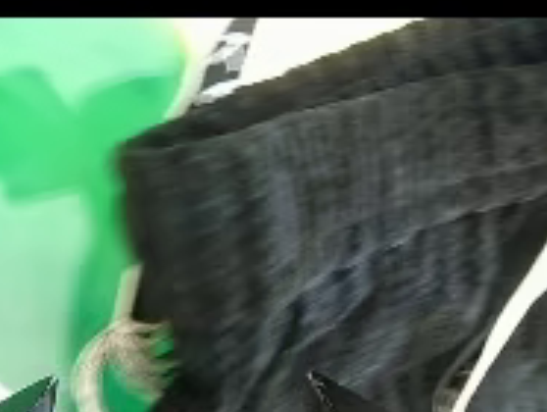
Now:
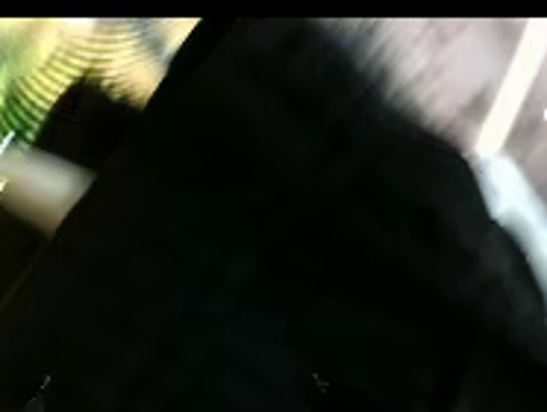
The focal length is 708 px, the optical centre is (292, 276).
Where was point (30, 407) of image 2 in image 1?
on the gripper
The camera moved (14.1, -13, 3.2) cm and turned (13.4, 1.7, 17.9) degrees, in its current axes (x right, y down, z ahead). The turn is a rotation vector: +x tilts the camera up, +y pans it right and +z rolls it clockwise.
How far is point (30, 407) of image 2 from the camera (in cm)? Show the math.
Match in image 1: it moves with the camera, so can't triangulate
Estimated depth ~ 14.4 cm
